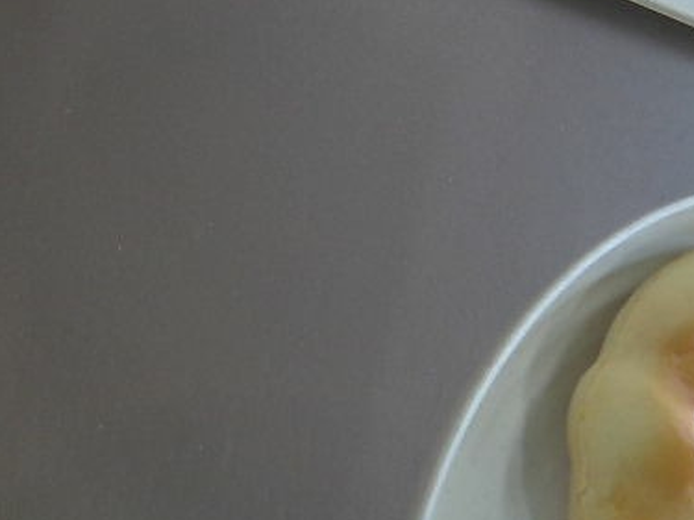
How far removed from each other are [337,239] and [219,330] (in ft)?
0.181

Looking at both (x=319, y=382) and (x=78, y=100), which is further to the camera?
(x=319, y=382)

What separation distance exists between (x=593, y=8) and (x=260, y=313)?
0.635 feet

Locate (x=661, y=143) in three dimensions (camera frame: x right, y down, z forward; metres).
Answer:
(0.135, -0.050, 0.375)

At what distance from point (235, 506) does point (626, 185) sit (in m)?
0.207

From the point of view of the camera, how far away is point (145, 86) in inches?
11.62

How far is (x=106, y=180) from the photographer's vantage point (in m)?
0.288

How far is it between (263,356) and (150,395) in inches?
1.63

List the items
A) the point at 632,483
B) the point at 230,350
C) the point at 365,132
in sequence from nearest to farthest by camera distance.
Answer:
the point at 632,483 < the point at 230,350 < the point at 365,132

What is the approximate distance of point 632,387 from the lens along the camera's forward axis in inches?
6.53

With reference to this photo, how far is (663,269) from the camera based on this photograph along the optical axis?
0.181 m

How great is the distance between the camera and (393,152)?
1.076 ft

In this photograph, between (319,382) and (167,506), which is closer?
(167,506)

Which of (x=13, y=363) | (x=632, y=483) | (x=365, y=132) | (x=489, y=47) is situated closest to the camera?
(x=632, y=483)

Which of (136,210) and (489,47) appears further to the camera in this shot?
(489,47)

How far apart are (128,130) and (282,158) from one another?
0.181ft

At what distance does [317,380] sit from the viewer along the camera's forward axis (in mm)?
312

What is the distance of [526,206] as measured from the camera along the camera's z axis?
0.348m

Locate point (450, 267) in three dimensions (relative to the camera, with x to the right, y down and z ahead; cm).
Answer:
(4.0, 0.3, 33.4)

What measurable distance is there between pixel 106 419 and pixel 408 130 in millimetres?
153

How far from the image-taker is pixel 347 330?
31.7cm

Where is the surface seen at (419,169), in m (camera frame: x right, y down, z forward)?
(0.028, -0.035, 0.332)

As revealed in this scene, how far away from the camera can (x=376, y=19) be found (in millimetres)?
329
